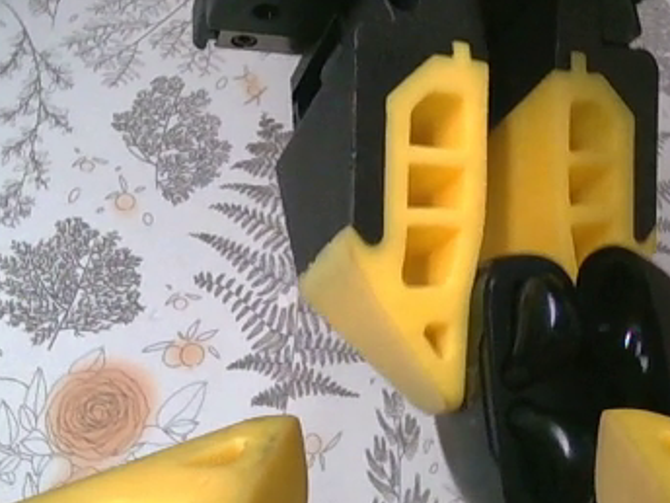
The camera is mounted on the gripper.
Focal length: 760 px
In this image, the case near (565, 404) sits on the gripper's right.
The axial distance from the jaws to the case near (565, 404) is 1.1 in.
